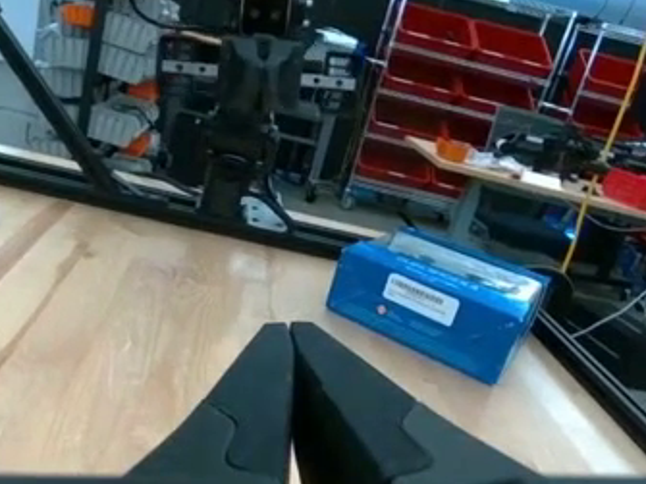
- From the camera's point of view, is the spot at 538,205 or the spot at 390,211 farther away?
= spot at 390,211
- Along the viewing direction, how far away is the spot at 369,0, in meters? Number only.
= 3.78
- how far the spot at 72,218 from the spot at 390,211
(Unit: meters) Number only.
= 3.53
